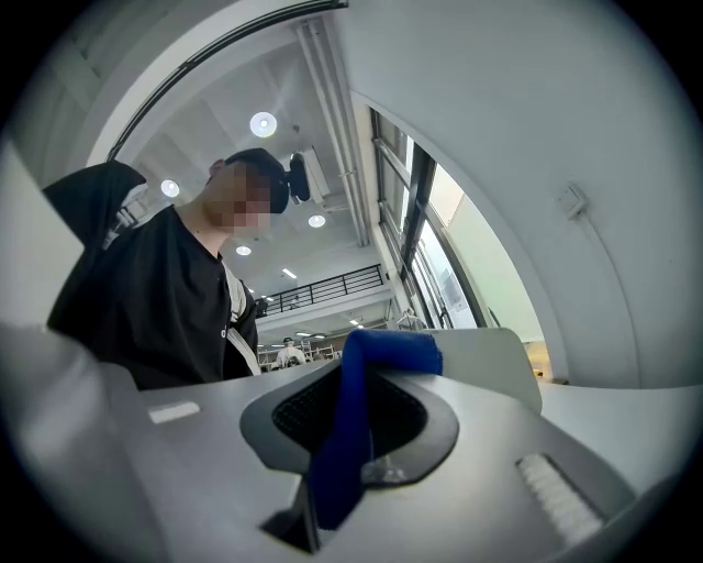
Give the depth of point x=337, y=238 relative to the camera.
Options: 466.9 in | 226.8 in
226.8 in
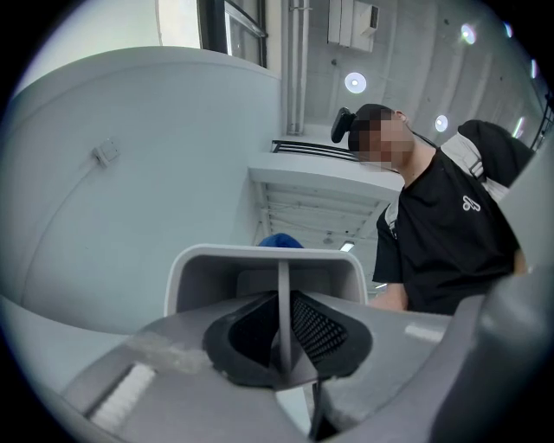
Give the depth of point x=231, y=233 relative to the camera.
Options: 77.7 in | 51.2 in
51.2 in
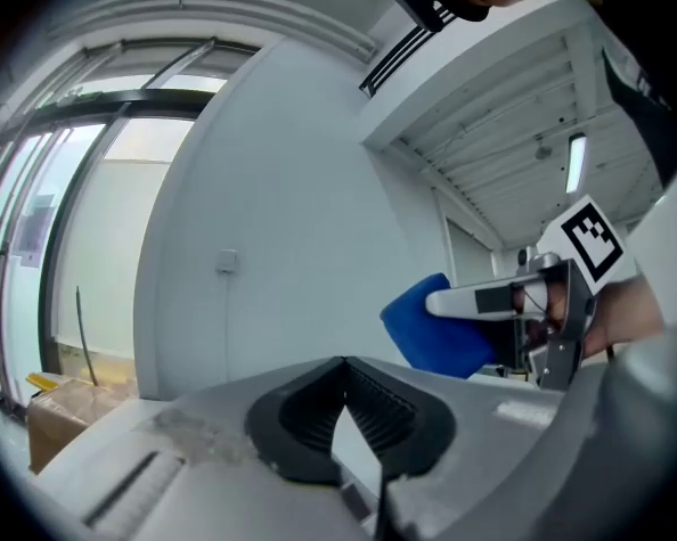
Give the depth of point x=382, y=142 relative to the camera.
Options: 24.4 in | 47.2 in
47.2 in
